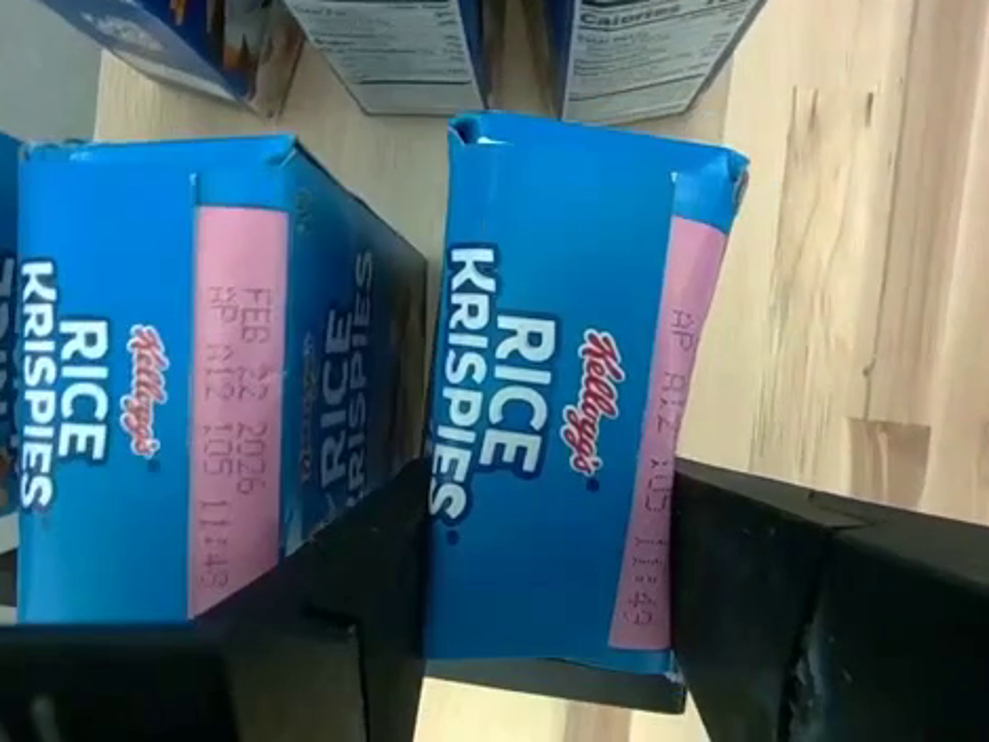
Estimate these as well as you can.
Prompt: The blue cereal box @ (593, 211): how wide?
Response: 3.3 cm

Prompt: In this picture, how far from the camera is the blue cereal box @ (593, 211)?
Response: 8.6 cm

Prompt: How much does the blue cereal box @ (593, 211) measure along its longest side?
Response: 6.9 cm

